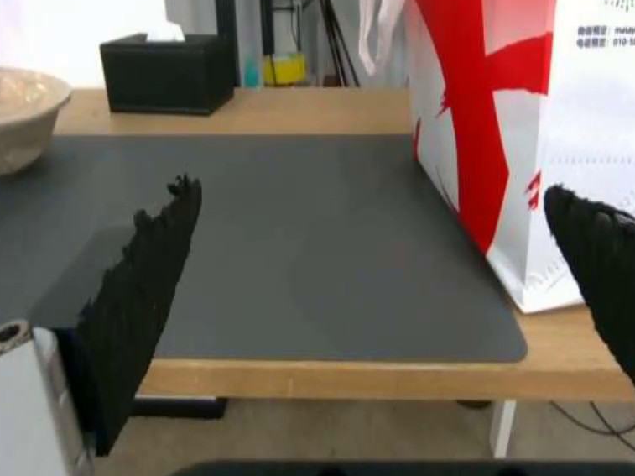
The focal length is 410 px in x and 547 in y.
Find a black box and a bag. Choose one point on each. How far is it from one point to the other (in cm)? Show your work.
Black box: at (184, 78), depth ≈ 71.6 cm
Bag: at (572, 17), depth ≈ 26.8 cm
Offset in the image plane ≈ 43.4 cm
Depth offset = 71.6 - 26.8 = 44.8 cm
Total distance = √(offset in the image plane² + depth offset²) = √(43.4² + 44.8²) = 62.4 cm
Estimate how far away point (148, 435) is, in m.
1.243
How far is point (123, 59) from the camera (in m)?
0.721
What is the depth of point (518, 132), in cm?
29.7
